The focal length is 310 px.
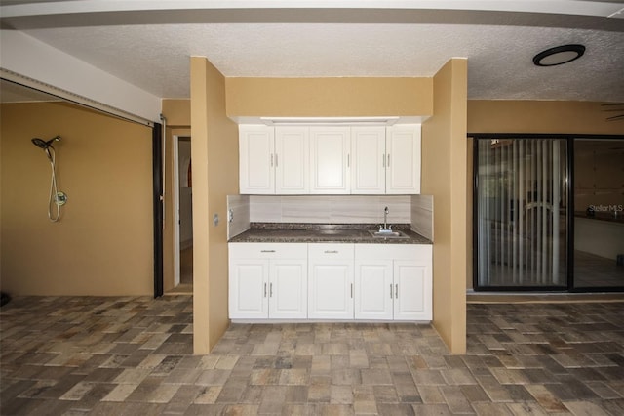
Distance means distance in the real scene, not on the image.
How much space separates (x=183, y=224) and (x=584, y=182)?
7.19 metres

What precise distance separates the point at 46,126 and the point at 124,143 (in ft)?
3.41

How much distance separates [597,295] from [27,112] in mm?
7839

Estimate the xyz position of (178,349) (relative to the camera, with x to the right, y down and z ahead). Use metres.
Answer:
(-1.19, 1.26, 2.78)

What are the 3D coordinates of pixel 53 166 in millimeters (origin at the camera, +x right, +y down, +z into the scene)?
(-3402, -545, 4086)

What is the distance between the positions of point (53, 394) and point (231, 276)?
1549mm

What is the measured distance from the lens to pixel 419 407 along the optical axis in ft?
6.59

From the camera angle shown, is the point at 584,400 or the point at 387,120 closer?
the point at 584,400

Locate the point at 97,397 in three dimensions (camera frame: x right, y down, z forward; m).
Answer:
(-1.47, 1.30, 2.13)

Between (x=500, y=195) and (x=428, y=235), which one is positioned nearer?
(x=428, y=235)

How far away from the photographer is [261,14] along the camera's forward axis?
200 cm

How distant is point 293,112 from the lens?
10.2 feet

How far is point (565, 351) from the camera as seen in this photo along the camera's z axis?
271 centimetres

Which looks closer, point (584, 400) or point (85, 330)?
point (584, 400)

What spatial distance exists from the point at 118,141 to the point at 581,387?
17.5 feet

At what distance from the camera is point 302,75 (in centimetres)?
305

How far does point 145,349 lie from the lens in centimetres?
278

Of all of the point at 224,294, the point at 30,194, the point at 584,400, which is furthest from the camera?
the point at 30,194

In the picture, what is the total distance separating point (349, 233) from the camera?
3646mm

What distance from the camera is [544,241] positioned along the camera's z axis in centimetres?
417

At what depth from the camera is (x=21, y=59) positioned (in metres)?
2.25

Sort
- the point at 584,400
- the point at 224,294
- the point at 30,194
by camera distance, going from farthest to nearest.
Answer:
the point at 30,194 → the point at 224,294 → the point at 584,400

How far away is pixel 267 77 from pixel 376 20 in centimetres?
134
